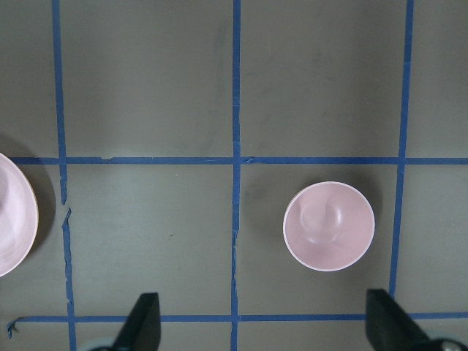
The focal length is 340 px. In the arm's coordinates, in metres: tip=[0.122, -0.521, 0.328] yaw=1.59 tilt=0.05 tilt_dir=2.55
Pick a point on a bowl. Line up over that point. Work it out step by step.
Bowl: at (329, 223)
Where the gripper would land: (239, 202)
Gap right in the image ≈ 0.130 m
Gap up in the image ≈ -0.034 m
Image right, in the arm's axes = (cos(yaw), sin(yaw)) = (cos(1.59), sin(1.59)) = (-0.019, 1.000)
Image up, in the arm's axes = (-sin(yaw), cos(yaw)) = (-1.000, -0.019)
Move = gap right × image right + gap up × image up = 0.130 × (-0.019, 1.000) + (-0.034) × (-1.000, -0.019) = (0.032, 0.131) m
Target = tip + move = (0.122, -0.521) + (0.032, 0.131) = (0.154, -0.390) m
Distance to move = √(0.032² + 0.131²) = 0.135 m
Lined up before moving (within 0.02 m)? 0.135 ≥ 0.02, so no
